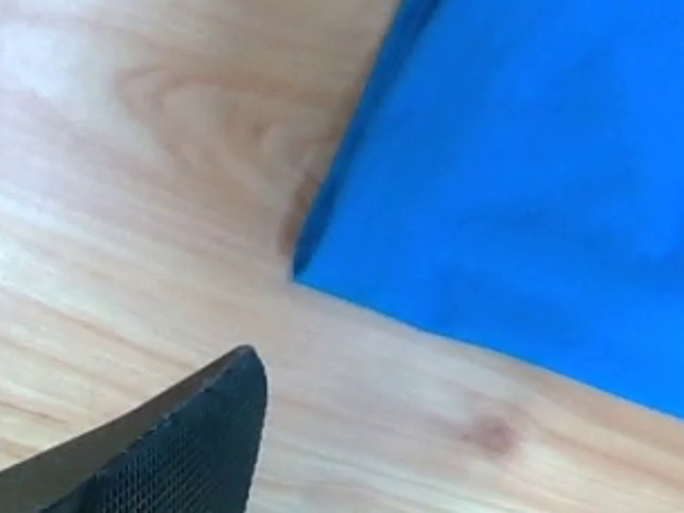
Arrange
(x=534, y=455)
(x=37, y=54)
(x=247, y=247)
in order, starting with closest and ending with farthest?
(x=37, y=54) < (x=247, y=247) < (x=534, y=455)

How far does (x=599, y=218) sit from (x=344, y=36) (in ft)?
0.263

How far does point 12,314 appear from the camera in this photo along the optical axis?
0.215 m

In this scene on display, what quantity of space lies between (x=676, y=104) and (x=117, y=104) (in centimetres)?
13.4

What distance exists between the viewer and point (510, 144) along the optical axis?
8.37 inches

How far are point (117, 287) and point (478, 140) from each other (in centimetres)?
9.2

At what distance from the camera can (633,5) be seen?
0.204m

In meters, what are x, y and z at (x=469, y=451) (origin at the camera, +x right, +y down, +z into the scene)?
(0.036, 0.055, 0.245)

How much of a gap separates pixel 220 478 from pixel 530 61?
0.127 m

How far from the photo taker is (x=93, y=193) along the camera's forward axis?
208mm

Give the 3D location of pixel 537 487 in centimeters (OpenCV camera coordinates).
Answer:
(5.7, 6.8, 25.2)

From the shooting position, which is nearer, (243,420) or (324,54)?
(243,420)

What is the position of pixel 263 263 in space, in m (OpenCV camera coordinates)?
(-0.018, 0.002, 0.218)

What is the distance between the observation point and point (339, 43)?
0.663 feet

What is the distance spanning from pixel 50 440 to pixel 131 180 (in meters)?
0.069

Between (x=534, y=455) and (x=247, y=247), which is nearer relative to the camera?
(x=247, y=247)

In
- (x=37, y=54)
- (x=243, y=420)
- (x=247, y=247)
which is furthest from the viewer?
(x=247, y=247)

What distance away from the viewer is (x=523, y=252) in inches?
8.78

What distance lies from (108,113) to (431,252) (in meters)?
0.081

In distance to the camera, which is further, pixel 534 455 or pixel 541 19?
pixel 534 455

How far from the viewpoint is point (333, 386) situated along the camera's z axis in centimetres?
23.2

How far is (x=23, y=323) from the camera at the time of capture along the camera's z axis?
21.6 cm

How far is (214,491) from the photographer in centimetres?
12.3
